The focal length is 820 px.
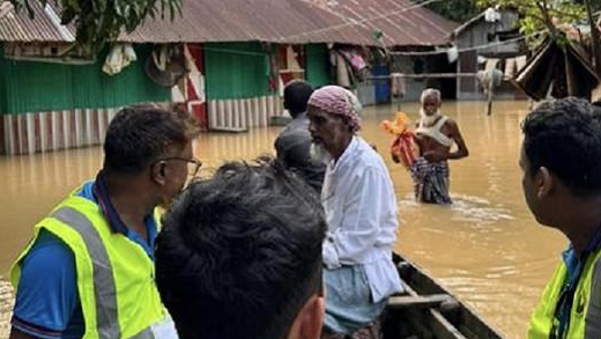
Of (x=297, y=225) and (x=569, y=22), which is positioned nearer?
(x=297, y=225)

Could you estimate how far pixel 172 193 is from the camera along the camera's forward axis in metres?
2.45

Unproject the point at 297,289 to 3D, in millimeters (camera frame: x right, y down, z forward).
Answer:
(-4, 179, 1222)

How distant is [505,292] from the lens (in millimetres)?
7413

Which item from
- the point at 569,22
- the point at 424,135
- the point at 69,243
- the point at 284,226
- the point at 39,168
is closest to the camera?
the point at 284,226

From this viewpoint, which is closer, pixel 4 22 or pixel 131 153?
pixel 131 153

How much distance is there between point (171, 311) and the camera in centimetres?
126

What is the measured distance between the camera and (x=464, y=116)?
25202 millimetres

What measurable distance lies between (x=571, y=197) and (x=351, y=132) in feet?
7.25

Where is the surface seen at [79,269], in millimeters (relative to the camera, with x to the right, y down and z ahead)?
(-579, 260, 2148)

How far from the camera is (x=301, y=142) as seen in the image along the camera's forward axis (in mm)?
5162

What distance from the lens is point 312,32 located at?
23350mm

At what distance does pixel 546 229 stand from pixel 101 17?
671 cm

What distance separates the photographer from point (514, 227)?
9775mm

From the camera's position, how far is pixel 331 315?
4170 mm

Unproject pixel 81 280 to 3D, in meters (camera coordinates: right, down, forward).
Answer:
(-0.57, 0.29, 2.15)

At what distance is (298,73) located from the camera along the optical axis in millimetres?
24981

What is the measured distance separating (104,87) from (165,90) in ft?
6.42

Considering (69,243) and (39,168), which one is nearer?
(69,243)

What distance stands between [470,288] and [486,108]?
69.9ft

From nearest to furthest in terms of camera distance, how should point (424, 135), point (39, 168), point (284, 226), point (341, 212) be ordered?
point (284, 226) < point (341, 212) < point (424, 135) < point (39, 168)

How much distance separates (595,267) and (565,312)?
8.4 inches

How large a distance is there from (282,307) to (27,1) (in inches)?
109
